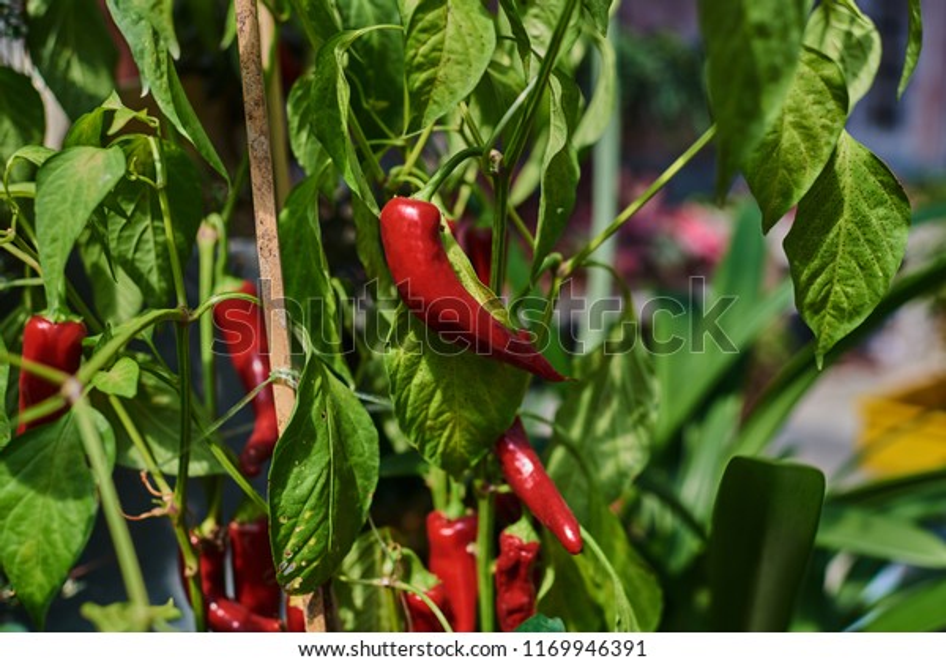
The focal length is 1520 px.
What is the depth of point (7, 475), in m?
0.64
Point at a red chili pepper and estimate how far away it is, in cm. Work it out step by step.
Position in the image: (249, 373)
Opposite edges: (240, 286), (259, 472)
Size in the image = √((259 − 240)² + (472 − 286)²) = 187 px
True size ≈ 9.4 cm
Distance = focal length × true size / size in the image = 1520 × 9.4 / 187 = 76.4 cm
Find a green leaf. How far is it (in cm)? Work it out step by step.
Position in the image: (320, 480)
Opposite edges: (305, 590), (333, 376)
Size in the image = √((333 − 305)² + (590 − 376)²) = 216 px
True size ≈ 9.1 cm
Distance = focal length × true size / size in the image = 1520 × 9.1 / 216 = 64.0 cm
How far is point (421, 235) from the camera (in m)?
0.61
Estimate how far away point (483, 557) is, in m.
0.74
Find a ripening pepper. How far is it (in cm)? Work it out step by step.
Position in the image: (48, 354)
Opposite edges: (24, 431), (62, 322)
Size in the image = √((62 − 24)² + (431 − 322)²) = 115 px
True size ≈ 4.9 cm
Distance = focal length × true size / size in the image = 1520 × 4.9 / 115 = 64.8 cm
